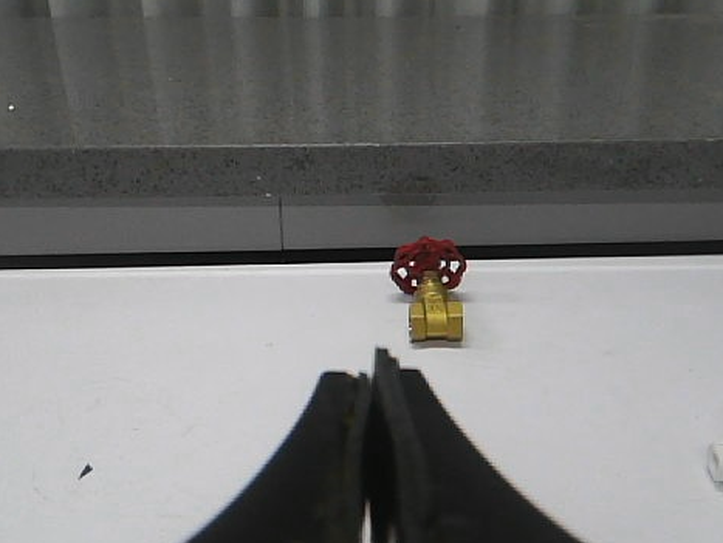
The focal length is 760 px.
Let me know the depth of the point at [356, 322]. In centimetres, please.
51.1 cm
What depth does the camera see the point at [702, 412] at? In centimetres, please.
41.9 cm
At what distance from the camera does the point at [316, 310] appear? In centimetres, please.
52.7 cm
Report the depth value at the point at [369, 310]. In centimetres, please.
52.5 cm
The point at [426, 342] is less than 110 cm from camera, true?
Yes
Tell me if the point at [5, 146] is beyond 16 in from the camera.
Yes
